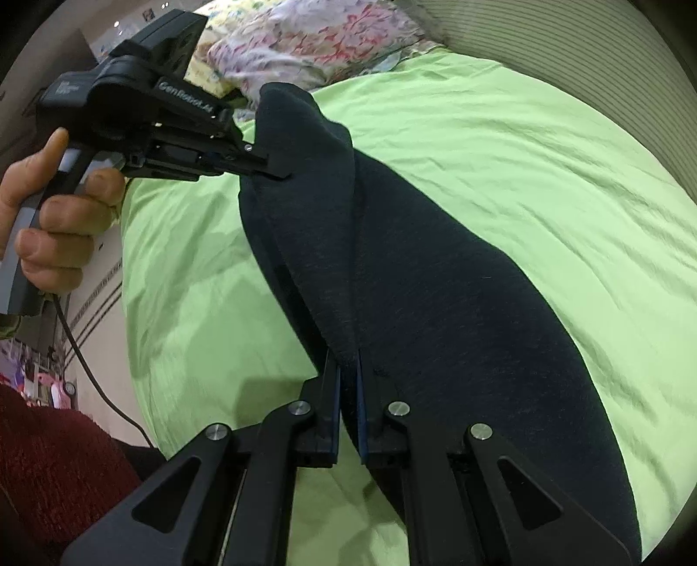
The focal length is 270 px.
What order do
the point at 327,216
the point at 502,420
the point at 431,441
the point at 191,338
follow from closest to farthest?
the point at 431,441
the point at 502,420
the point at 327,216
the point at 191,338

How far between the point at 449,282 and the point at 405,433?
107mm

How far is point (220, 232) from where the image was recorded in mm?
247

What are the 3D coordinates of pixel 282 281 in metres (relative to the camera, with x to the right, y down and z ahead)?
(-0.043, -0.004, 0.180)

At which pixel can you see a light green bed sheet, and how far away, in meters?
(545, 166), 0.188 meters

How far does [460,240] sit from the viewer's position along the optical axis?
167 millimetres

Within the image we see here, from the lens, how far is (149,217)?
288mm

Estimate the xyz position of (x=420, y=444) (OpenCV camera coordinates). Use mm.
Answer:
(20, 42, 60)

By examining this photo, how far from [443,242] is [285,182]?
121 millimetres

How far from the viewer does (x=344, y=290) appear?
154mm

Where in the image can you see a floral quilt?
(313, 39)

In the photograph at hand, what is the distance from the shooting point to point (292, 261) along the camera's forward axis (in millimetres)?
161

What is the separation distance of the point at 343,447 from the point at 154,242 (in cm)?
30.2

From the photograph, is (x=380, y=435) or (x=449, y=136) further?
(x=449, y=136)

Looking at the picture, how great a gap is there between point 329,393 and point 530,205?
217 millimetres

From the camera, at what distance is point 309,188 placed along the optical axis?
184mm

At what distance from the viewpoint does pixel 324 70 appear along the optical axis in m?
0.33

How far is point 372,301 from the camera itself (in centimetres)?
15.6

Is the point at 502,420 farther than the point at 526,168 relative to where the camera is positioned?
No
